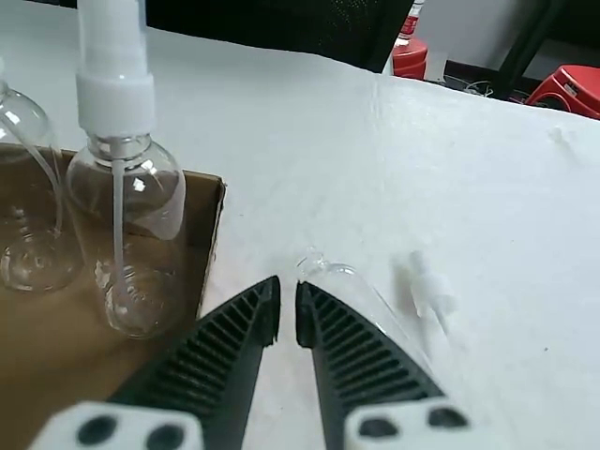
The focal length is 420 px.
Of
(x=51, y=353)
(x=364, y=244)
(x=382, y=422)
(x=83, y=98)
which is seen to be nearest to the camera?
(x=382, y=422)

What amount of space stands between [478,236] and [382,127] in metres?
0.136

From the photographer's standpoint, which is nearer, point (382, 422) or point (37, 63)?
point (382, 422)

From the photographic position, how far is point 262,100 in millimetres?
377

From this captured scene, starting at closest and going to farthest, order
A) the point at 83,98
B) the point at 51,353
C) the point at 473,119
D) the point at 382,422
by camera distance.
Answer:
the point at 382,422 < the point at 83,98 < the point at 51,353 < the point at 473,119

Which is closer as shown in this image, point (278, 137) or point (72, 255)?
point (72, 255)

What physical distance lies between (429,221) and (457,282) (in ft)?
0.182

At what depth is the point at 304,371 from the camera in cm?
22.4

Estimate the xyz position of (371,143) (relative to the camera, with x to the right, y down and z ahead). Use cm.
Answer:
(5.6, -7.2, 37.1)

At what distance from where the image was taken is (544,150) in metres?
0.442

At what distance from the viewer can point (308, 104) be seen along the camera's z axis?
0.390 m

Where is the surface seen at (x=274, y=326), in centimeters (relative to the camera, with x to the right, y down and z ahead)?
(-1.0, 3.1, 13.0)

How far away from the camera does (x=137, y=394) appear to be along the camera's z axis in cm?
8.4

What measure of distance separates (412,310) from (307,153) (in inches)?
5.99

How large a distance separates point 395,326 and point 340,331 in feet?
0.502

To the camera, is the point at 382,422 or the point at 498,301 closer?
the point at 382,422

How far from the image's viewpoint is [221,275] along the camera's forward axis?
0.822 feet

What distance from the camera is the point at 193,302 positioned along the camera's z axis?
9.38 inches

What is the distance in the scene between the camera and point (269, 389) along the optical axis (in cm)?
21.3

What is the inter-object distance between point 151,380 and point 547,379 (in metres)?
0.246

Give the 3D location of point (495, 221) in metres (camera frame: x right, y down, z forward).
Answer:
(0.152, -0.003, 0.343)

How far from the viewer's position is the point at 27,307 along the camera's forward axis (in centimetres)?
21.8

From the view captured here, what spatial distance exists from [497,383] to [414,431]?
19.8 centimetres
